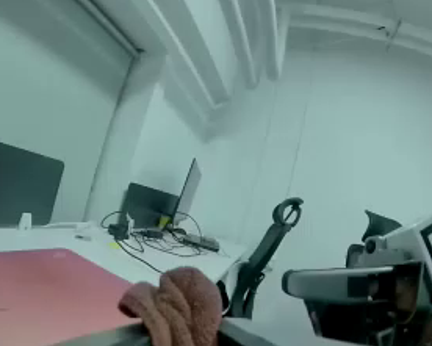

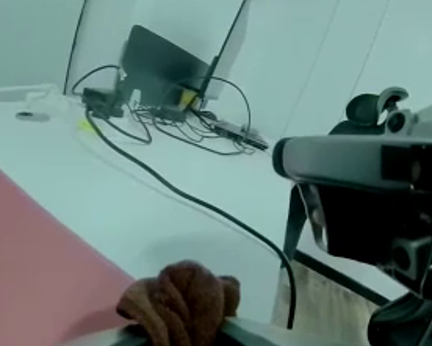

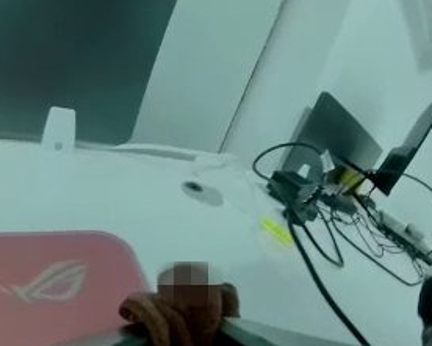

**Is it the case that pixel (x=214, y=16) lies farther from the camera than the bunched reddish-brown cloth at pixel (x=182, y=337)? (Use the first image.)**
yep

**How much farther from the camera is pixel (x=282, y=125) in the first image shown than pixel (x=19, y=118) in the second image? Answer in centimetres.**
184.3 cm

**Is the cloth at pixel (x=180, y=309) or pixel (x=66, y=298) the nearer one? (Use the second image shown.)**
the cloth at pixel (x=180, y=309)

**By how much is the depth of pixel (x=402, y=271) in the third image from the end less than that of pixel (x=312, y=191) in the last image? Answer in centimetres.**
17.0 cm

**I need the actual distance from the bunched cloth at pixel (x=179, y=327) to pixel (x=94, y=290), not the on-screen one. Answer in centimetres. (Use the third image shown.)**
8.4 cm

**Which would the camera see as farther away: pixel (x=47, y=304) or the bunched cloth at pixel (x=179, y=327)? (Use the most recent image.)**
pixel (x=47, y=304)

